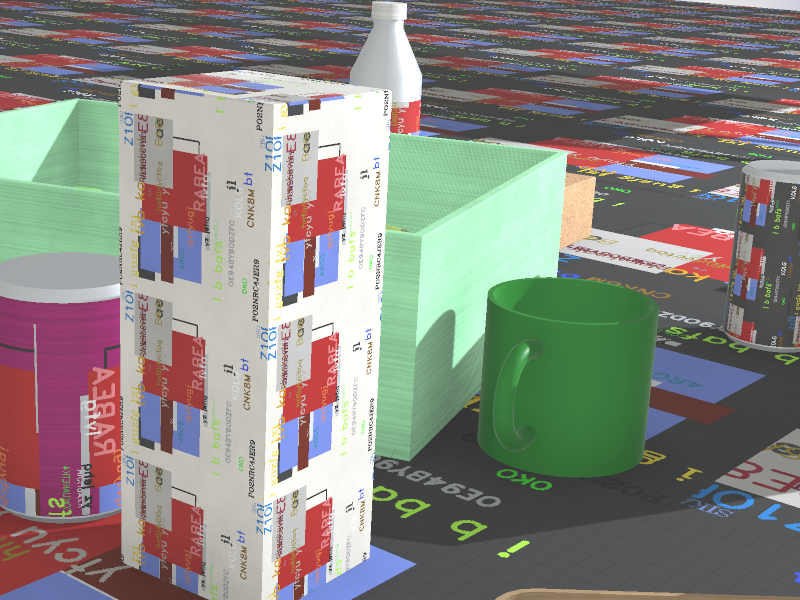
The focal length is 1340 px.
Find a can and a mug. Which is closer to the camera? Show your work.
Can: pixel (60, 387), depth: about 58.7 cm
Mug: pixel (566, 376), depth: about 67.5 cm
Compare the depths: 58.7 < 67.5
Closer to the camera: can
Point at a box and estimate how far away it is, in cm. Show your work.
Pixel: (249, 328)
Edges: (120, 335), (379, 335)
Size in the image = 379 - 120 = 259 px
True size: about 10.6 cm
Depth = focal length * true size / size in the image = 1340 * 10.6 / 259 = 54.8 cm
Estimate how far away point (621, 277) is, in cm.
108.9
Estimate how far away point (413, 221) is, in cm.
98.5
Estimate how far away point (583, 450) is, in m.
0.69
